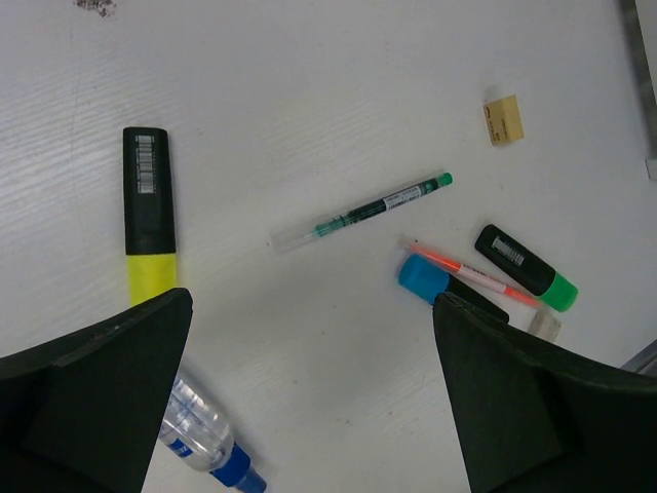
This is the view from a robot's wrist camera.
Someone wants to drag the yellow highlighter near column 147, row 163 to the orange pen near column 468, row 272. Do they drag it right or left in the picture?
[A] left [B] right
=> B
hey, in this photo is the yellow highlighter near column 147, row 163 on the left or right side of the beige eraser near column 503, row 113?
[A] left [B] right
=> A
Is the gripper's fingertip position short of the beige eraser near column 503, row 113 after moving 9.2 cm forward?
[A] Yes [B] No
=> A
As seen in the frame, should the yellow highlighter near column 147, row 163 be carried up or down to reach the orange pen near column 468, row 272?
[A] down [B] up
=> A
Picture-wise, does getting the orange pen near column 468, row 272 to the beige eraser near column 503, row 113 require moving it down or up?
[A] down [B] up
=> B
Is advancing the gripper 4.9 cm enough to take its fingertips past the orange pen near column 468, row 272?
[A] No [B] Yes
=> A
